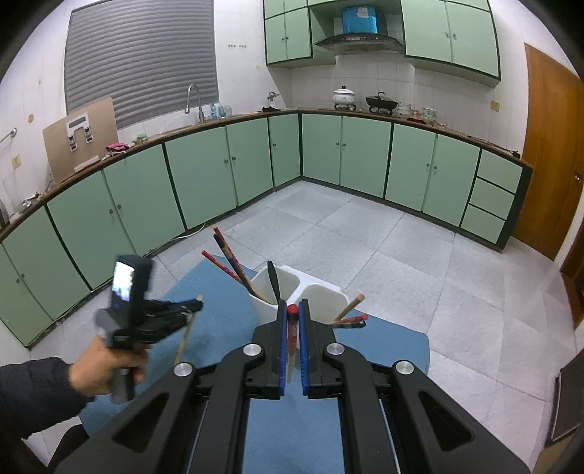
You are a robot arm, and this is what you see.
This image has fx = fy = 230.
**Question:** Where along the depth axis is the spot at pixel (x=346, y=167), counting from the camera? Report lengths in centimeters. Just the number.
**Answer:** 197.4

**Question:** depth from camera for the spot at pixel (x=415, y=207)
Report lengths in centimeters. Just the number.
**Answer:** 169.3

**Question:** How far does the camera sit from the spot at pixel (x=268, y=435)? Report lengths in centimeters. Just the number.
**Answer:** 25.2

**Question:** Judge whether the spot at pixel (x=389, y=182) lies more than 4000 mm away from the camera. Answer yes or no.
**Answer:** No.

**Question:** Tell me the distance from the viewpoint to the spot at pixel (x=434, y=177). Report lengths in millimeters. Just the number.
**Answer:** 1445

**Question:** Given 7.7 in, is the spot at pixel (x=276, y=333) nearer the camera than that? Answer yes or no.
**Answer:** Yes.

